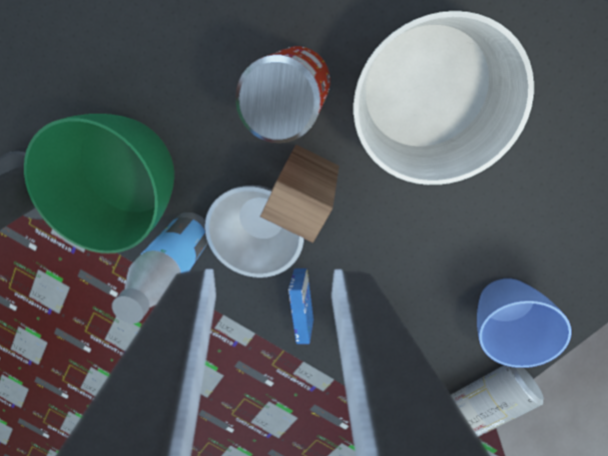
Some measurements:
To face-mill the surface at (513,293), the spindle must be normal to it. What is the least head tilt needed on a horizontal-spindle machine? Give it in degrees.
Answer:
9°
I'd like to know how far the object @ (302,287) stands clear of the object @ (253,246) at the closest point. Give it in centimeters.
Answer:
2.2 cm
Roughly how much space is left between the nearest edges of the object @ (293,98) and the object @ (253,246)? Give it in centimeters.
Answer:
7.3 cm
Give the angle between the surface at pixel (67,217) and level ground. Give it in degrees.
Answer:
84°
